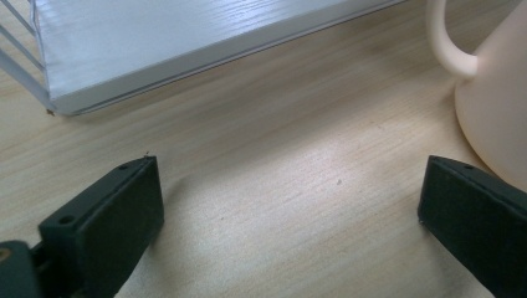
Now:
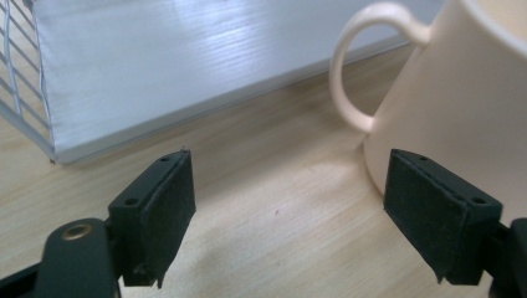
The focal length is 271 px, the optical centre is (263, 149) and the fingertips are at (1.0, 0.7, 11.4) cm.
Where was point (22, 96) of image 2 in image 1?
[15, 33]
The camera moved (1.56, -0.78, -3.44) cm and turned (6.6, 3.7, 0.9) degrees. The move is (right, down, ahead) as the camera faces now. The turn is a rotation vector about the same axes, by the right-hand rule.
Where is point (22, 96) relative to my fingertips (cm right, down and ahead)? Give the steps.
In image 1: (15, 33)
Lens distortion: small
With the camera's turn undone = (15, 33) rotated by (-6.6, -3.7, -0.9) degrees = (-9, 66)
Shift in x = -9 - 22 = -31 px
Pixels from centre = -9 - 263 = -272 px
Depth = (focal length * move right - pixels from centre * move ahead) / shift = (271 * 1.56 - (-272) * (-3.44)) / (-31) = (422.76 - 935.68) / (-31) = -512.92 / (-31) = 16.5 cm
Right of the camera = (x - centre x) * depth / focal length = (22 - 263) * 16.5 / 271 = -14.7 cm
Down from the camera = (y - centre y) * depth / focal length = (96 - 149) * 16.5 / 271 = -3.2 cm
Offset = (right, down, depth) - fingertips = (-14.7, -3.2, 16.5) - (1.0, 0.7, 11.4) = (-15.7, -3.9, 5.1) cm
Would closing now pinch that exact spot? no
